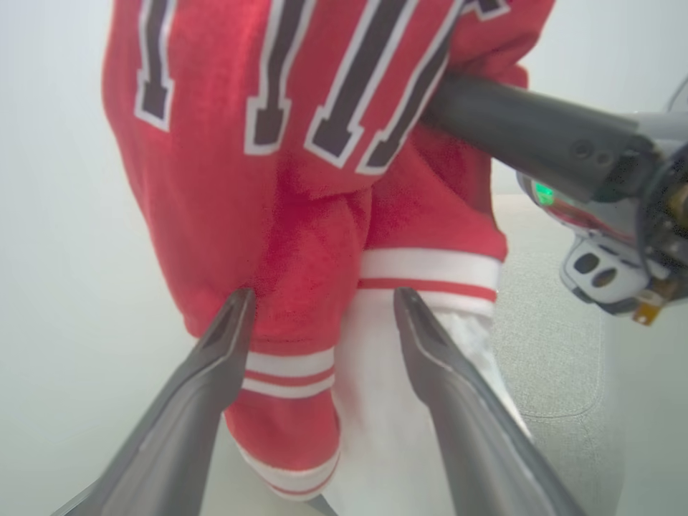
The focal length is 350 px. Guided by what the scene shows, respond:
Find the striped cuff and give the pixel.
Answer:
[291,373]

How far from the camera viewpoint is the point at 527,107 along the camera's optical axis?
3.67 inches

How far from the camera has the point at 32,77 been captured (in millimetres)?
464

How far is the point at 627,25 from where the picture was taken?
32.05 inches

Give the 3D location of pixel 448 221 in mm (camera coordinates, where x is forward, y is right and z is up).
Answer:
(109, 32, 11)

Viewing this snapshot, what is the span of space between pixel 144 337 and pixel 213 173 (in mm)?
715

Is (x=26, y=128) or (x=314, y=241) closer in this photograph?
(x=314, y=241)

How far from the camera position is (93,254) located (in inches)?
22.60

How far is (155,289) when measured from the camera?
0.678 metres

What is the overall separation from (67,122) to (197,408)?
2.129 feet

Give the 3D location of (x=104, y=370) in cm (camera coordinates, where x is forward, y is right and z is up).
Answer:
(61.3, -43.1, -20.4)

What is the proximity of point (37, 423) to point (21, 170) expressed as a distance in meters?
0.398

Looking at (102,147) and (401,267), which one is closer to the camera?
(401,267)

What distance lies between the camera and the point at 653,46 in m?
0.827

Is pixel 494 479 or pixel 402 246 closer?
pixel 494 479

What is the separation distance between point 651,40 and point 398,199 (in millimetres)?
1138

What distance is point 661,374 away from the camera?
29.98 inches

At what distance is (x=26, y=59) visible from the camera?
0.454 meters
